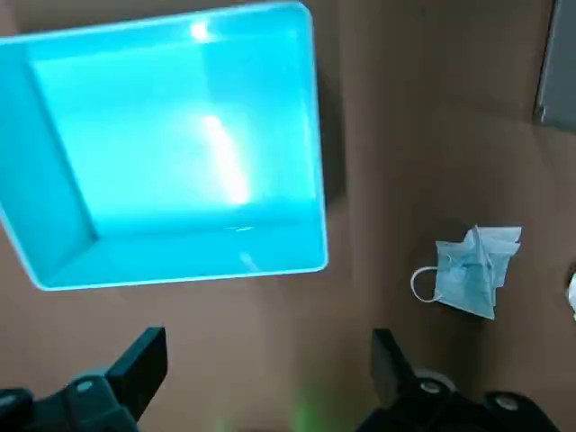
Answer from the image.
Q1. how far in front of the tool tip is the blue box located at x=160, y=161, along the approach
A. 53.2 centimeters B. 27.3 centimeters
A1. B

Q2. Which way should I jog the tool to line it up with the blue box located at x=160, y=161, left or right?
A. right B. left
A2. B

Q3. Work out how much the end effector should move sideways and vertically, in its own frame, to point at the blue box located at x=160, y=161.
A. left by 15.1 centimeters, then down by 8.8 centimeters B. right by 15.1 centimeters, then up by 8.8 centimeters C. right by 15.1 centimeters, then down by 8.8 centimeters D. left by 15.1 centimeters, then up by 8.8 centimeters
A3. D

